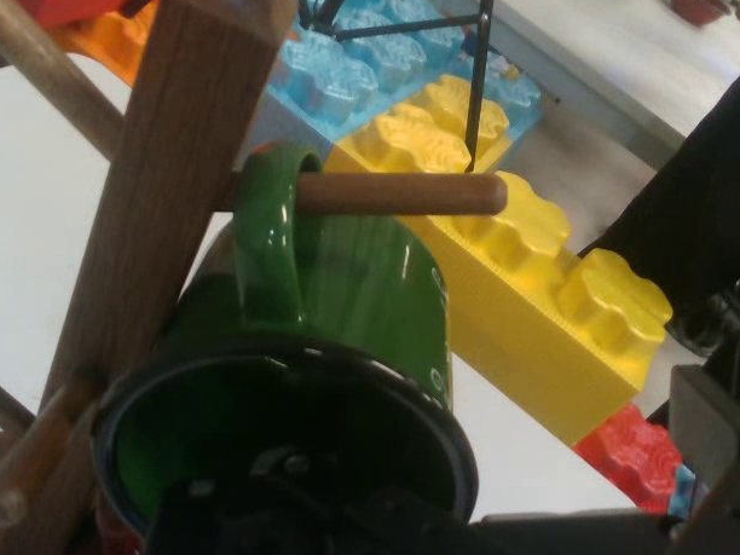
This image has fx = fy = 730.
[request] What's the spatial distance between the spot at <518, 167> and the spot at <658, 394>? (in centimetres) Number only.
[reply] 72.2
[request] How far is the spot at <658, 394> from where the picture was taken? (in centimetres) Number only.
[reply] 159.6
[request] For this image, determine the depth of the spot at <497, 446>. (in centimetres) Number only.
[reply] 50.5
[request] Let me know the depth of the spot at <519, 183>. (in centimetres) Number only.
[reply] 87.7
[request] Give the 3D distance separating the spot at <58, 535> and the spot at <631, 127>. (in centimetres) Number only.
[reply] 109.2
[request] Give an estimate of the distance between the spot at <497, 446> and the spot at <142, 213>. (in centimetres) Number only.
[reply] 39.5
